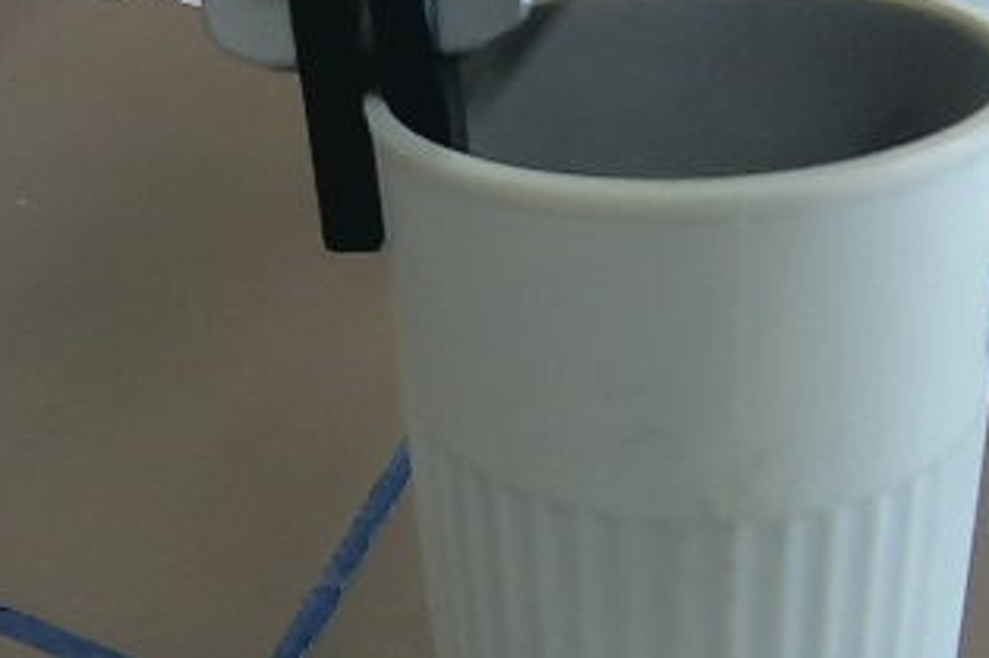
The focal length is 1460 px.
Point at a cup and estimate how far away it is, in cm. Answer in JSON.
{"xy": [700, 275], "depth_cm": 16.4}
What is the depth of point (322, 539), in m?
0.485
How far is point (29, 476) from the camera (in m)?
0.500
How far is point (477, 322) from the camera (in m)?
0.180
